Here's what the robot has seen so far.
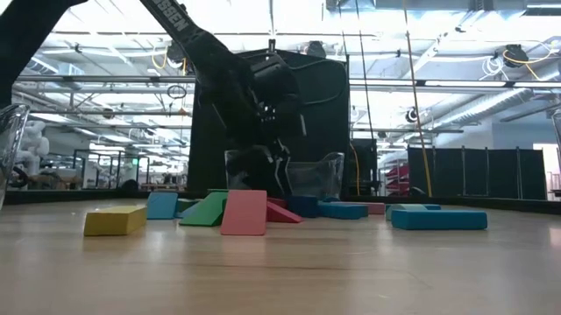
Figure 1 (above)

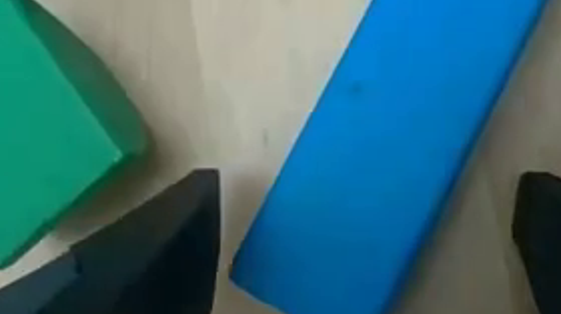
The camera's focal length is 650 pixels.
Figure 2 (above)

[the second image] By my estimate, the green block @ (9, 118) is 4.1 inches from the camera.
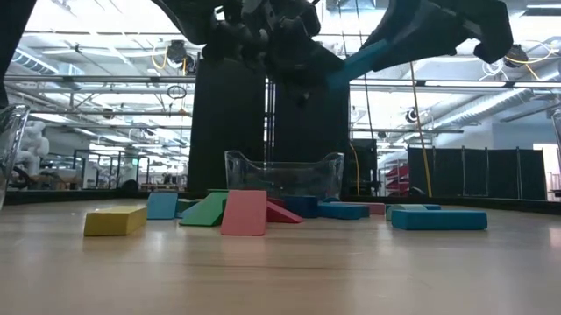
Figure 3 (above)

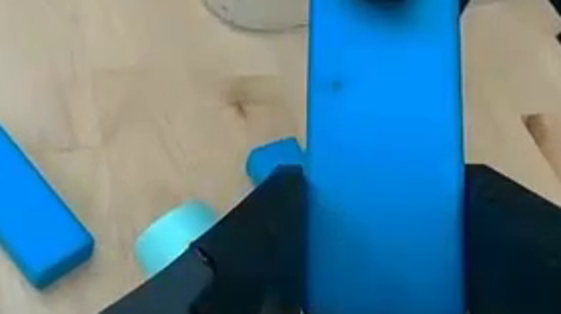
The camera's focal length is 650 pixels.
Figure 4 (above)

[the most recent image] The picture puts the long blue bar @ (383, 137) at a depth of 3.9 inches.
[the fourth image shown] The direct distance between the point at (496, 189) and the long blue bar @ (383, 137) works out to 0.7 inches.
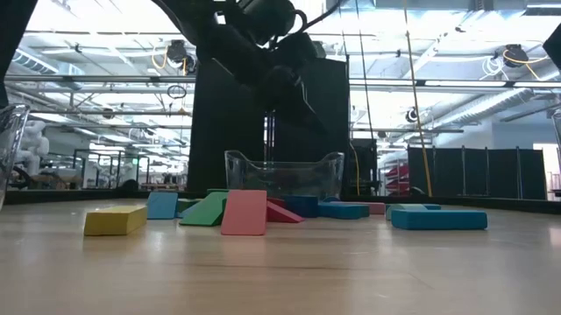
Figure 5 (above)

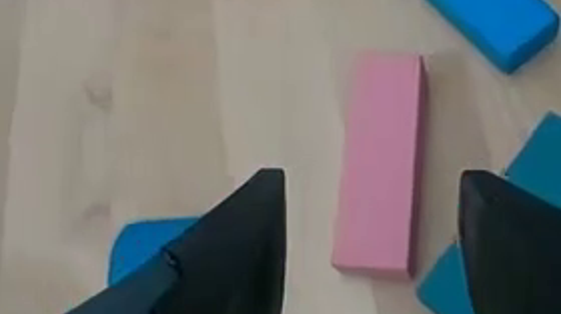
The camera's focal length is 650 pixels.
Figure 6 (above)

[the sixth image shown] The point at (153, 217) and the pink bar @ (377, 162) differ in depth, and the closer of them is the pink bar @ (377, 162).
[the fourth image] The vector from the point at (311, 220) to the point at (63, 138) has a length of 8.4 inches.
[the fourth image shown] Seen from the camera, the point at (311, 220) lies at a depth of 3.9 inches.
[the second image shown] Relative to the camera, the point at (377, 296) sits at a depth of 3.8 inches.
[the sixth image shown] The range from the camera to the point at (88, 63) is 11.2 inches.
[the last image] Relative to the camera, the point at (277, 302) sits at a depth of 3.7 inches.
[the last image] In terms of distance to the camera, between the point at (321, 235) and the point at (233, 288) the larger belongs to the point at (321, 235).
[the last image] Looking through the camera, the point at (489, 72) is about 9.0 inches away.
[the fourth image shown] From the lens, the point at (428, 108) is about 3.9 inches away.
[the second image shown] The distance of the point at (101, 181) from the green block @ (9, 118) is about 0.7 inches.
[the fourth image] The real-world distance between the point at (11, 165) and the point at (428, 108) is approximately 8.0 inches.
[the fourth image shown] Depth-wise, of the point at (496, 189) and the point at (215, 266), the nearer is the point at (215, 266).
